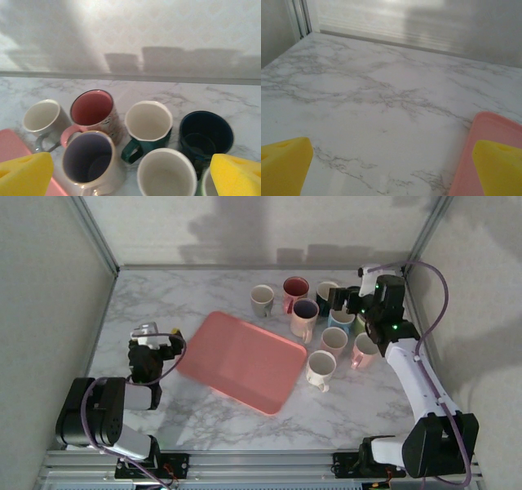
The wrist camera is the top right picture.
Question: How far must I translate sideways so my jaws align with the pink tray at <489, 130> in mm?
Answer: Probably 150mm right.

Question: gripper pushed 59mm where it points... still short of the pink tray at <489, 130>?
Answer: yes

